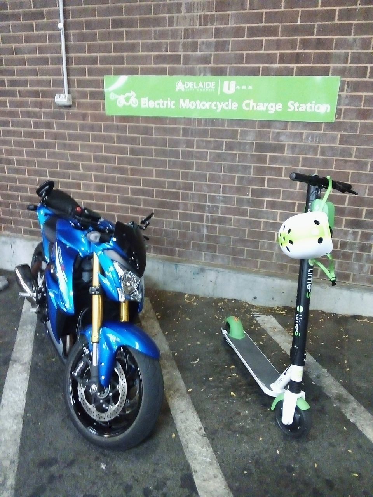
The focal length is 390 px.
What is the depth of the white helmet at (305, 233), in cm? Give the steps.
Edge pixels: (277, 238), (331, 238)
Physical size ≈ 28.6 cm
Size in pixels = 331 - 277 = 54 px
Distance from the camera = focal length * physical size / size in pixels = 390 * 28.6 / 54 = 206.6 cm
